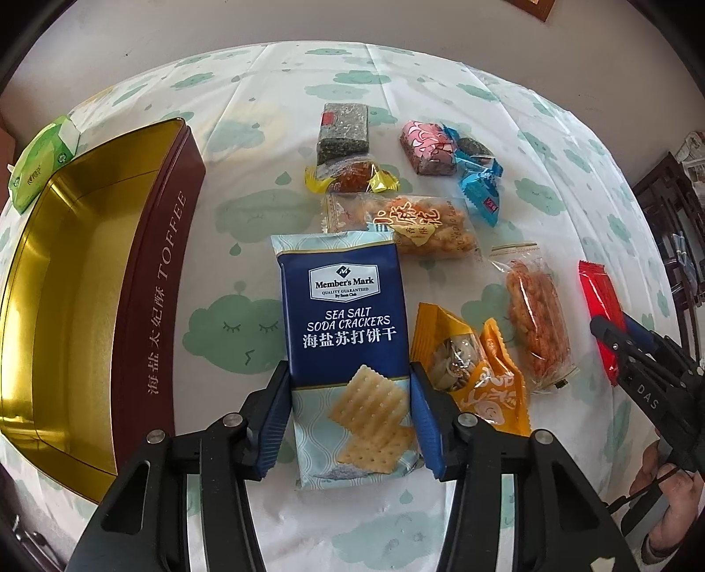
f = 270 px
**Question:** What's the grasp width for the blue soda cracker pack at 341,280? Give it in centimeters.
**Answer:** About 5.2 cm

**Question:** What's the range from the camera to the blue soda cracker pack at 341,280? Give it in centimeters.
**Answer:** About 12.1 cm

